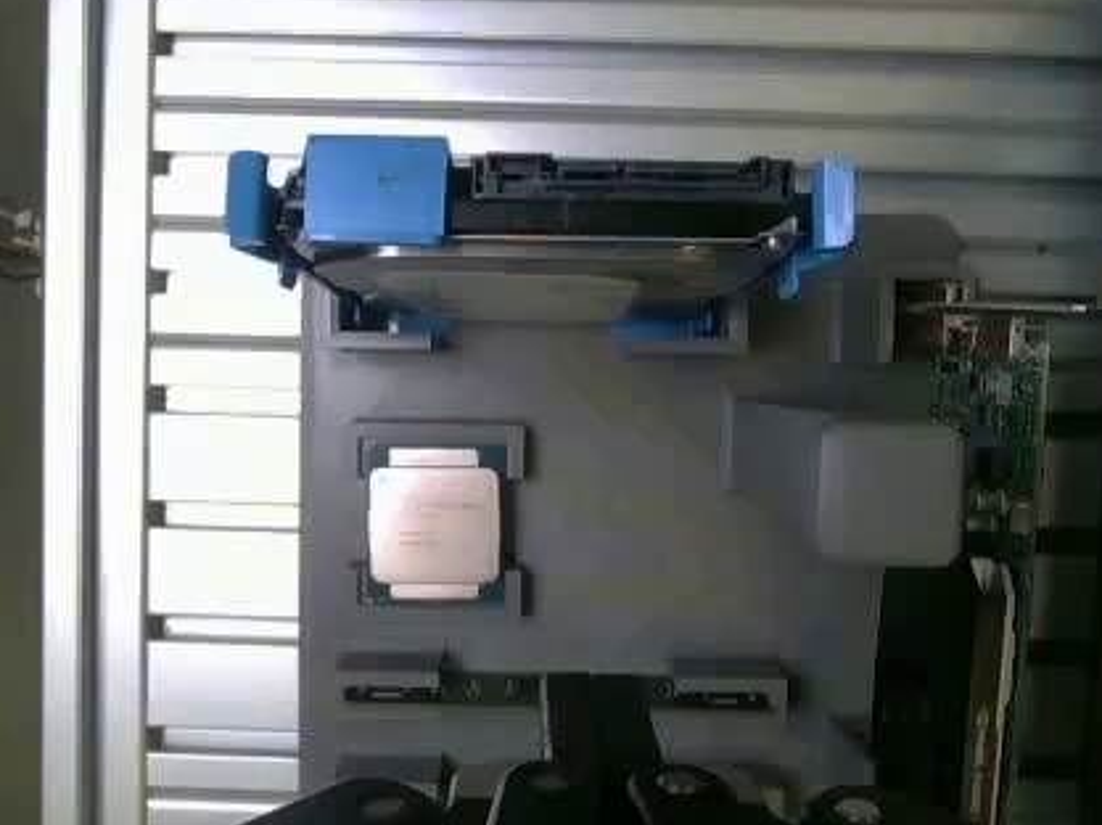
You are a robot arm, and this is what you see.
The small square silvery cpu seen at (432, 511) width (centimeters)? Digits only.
4.2

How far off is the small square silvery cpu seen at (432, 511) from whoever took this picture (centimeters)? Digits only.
33.4

